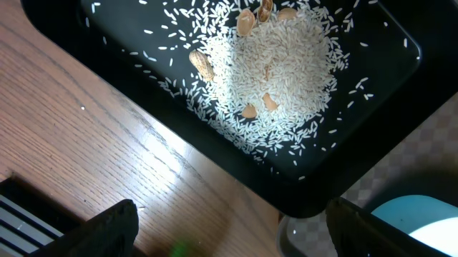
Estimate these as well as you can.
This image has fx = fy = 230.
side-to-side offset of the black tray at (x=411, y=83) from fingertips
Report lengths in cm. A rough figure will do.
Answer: 15 centimeters to the right to line up with the black tray at (x=411, y=83).
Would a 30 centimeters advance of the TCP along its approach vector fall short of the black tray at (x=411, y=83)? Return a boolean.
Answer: False
